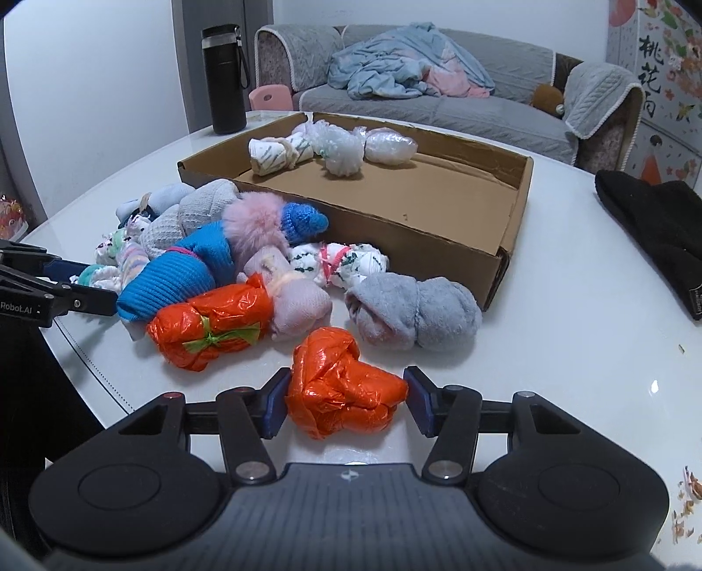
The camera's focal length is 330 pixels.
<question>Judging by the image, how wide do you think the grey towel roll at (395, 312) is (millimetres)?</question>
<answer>approx. 37 millimetres</answer>
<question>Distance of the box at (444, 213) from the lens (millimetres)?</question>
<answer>approx. 289 millimetres</answer>
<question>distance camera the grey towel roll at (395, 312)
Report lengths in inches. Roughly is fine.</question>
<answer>approx. 6 inches</answer>
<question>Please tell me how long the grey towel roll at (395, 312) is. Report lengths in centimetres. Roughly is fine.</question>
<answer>approx. 7 centimetres</answer>
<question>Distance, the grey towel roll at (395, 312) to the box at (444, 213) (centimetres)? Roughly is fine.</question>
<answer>approx. 16 centimetres</answer>
